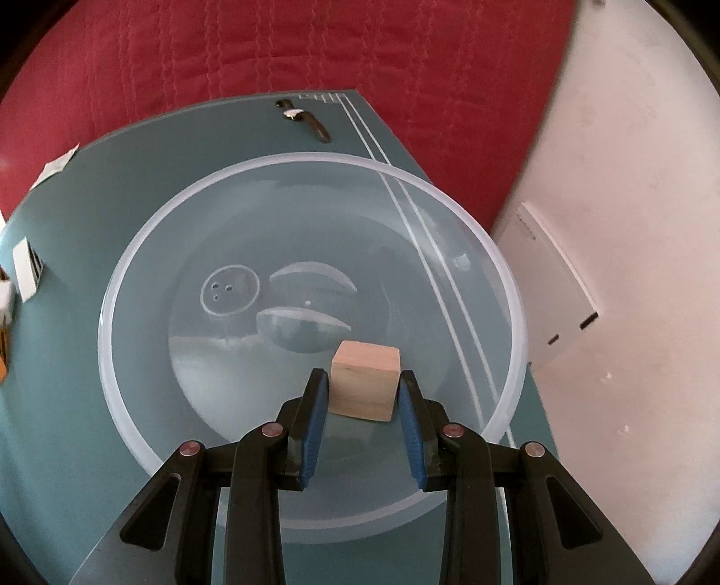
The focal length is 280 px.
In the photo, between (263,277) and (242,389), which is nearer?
(242,389)

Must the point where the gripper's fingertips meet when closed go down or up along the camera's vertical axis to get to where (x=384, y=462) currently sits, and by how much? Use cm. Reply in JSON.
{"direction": "down", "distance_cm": 3.7}

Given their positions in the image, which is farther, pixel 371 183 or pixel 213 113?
pixel 213 113

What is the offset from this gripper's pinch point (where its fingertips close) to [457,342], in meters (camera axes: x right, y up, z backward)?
(0.054, 0.015, -0.022)

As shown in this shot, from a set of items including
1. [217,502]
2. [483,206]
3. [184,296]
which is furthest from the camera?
[483,206]

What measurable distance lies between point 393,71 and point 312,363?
57.4 centimetres

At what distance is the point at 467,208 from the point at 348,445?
80.0cm

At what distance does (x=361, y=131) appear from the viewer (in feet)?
0.985

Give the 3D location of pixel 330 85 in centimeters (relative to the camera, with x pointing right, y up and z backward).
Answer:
(-5.9, 43.2, -41.9)

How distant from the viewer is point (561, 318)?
0.583m

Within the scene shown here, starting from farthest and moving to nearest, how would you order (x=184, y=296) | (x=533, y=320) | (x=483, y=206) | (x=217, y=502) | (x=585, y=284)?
(x=483, y=206) → (x=533, y=320) → (x=585, y=284) → (x=184, y=296) → (x=217, y=502)

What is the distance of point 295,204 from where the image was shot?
18.8 cm

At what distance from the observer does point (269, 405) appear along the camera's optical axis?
125mm

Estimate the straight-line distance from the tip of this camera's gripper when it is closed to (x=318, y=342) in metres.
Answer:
0.034

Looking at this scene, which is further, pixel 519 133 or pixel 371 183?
pixel 519 133

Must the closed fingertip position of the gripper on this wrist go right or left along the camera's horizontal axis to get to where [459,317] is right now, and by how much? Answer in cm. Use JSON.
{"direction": "right", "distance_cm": 5.7}

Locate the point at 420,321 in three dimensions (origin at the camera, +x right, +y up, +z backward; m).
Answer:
(0.035, -0.010, -0.158)

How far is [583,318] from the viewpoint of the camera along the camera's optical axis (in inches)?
20.03

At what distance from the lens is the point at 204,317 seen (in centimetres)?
14.4

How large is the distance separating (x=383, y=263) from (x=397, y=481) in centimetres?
13.0

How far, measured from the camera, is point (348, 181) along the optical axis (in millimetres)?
193

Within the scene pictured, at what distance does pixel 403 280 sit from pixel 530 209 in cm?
71.5

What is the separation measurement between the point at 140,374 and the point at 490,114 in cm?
77.3

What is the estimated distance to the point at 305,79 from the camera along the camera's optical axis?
0.399 metres

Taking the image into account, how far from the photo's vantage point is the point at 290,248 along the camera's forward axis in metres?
0.177

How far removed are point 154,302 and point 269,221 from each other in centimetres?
9.6

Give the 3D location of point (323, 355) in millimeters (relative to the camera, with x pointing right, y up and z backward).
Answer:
(-20, -27, -144)
